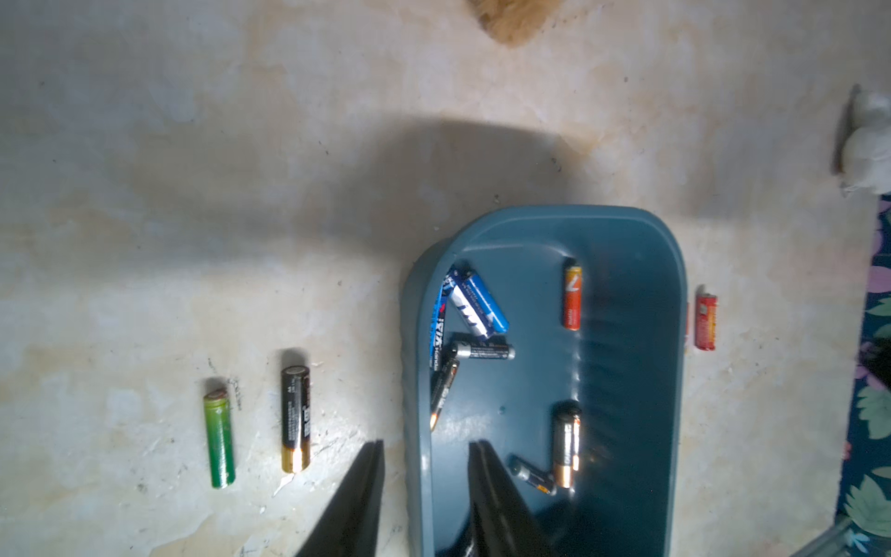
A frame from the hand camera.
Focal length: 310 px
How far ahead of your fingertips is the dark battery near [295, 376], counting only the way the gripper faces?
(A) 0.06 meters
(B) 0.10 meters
A
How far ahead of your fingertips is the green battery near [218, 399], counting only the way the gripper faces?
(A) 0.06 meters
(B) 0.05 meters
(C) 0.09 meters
B
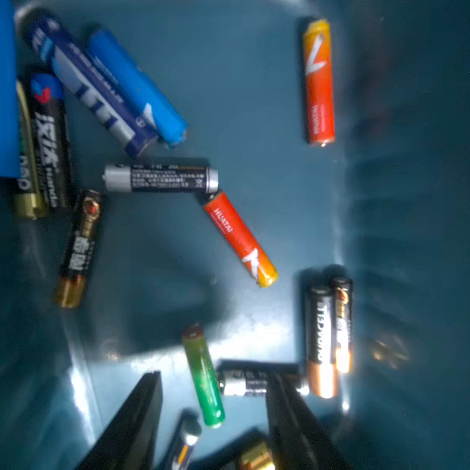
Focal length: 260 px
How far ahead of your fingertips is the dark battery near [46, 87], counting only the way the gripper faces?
0.04 meters
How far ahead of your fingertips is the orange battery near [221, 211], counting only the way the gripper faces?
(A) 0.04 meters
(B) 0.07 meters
A
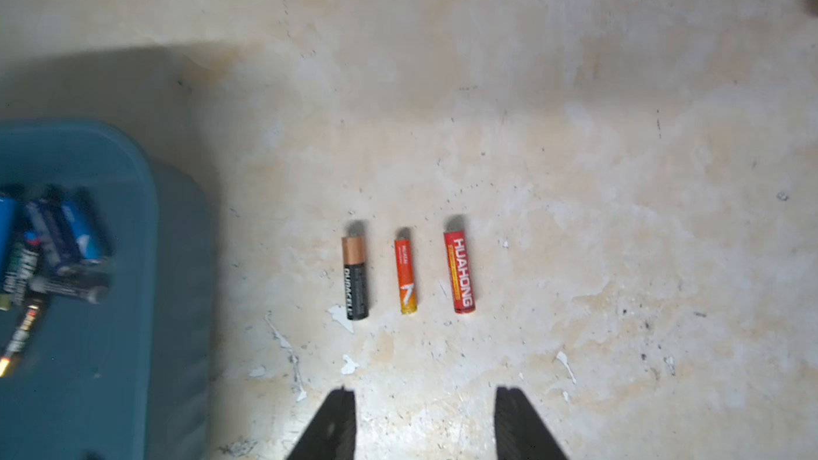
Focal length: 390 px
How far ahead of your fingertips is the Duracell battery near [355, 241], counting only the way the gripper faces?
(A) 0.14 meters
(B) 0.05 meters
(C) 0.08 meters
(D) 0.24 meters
A
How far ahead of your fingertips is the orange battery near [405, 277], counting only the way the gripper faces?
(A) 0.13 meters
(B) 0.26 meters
A
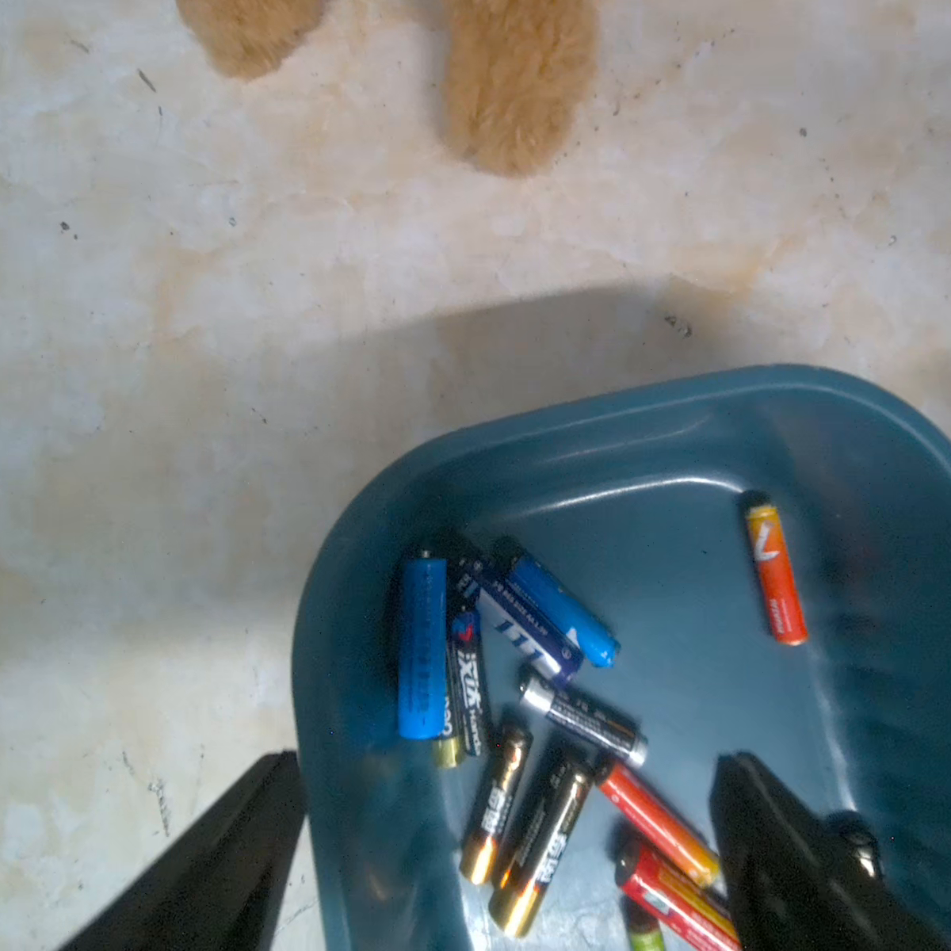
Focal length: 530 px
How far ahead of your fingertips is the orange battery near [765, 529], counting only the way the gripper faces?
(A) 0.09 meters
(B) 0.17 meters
A
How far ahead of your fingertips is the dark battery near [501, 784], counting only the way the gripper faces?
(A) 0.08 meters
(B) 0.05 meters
B
